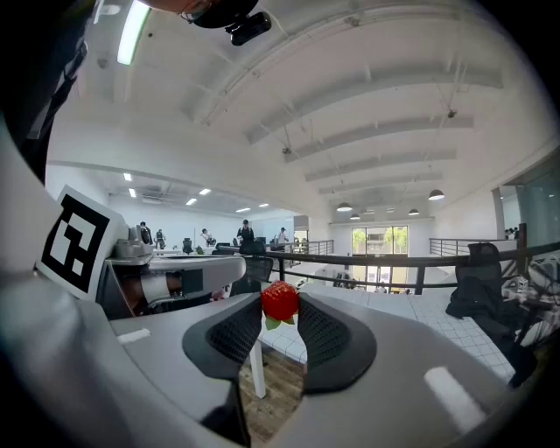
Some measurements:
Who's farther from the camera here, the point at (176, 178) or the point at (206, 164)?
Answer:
The farther one is the point at (206, 164).
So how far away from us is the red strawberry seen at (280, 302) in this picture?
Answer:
About 0.10 m.
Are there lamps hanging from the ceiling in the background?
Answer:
Yes, there are.
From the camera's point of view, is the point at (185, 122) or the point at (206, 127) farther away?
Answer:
Looks like the point at (206, 127).
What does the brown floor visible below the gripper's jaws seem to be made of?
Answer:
It seems to be made of wood or wood-look planks.
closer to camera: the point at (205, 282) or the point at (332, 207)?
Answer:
The point at (205, 282).
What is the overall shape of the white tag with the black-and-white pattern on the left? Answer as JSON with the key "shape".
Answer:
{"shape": "square"}
